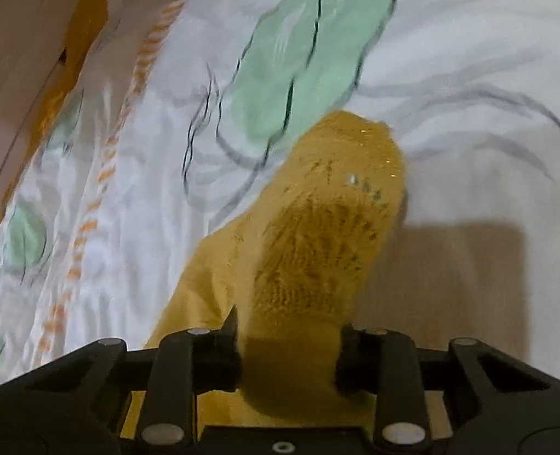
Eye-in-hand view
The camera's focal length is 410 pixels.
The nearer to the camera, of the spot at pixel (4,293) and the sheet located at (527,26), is the sheet located at (527,26).
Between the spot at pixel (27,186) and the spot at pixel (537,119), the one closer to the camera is the spot at pixel (537,119).
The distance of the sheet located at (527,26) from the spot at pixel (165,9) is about 0.79 m.
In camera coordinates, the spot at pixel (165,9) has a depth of 0.76 m.
